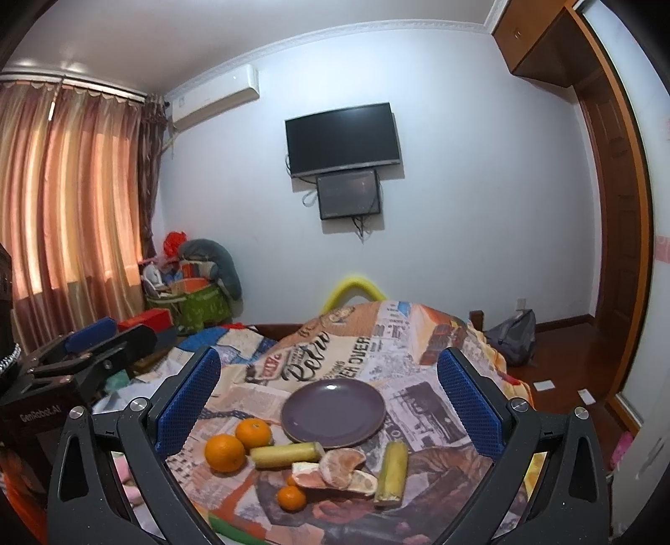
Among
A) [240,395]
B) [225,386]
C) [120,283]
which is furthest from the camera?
[120,283]

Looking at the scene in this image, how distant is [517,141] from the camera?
4.191 feet

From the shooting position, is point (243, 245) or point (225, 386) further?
point (243, 245)

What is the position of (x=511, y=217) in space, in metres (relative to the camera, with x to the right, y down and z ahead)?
(1.265, -0.420, 1.423)

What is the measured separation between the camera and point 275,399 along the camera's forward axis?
0.492 m

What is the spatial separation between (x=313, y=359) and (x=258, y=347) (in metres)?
0.552

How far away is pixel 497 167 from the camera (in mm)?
1369

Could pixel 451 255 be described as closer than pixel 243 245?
Yes

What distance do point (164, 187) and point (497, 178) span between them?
2.740m

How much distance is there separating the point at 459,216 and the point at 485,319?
2.515ft

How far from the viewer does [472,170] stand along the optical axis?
1.421 meters

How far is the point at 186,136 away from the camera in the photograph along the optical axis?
5.948 feet

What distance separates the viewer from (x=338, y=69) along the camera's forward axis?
1.440m

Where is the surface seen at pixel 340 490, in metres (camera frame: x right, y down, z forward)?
(0.017, 0.287, 0.263)

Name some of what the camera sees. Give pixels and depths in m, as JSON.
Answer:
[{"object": "round dark purple plate", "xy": [333, 413], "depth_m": 0.439}]

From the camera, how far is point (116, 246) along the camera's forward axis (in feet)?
4.653

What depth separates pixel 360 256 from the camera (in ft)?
5.643

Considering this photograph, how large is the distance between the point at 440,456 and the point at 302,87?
2.110 m
